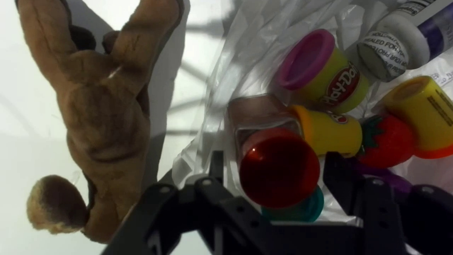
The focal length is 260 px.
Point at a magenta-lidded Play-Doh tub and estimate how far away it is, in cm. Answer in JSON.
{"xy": [325, 74], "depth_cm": 18.3}
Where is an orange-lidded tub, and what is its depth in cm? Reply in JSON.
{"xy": [424, 113], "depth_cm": 20.0}
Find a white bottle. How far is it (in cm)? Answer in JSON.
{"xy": [407, 39], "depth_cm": 18.1}
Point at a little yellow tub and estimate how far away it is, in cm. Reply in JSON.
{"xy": [338, 136], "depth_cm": 20.3}
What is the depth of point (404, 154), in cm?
20.9
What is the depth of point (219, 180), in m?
0.126
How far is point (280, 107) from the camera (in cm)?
18.6
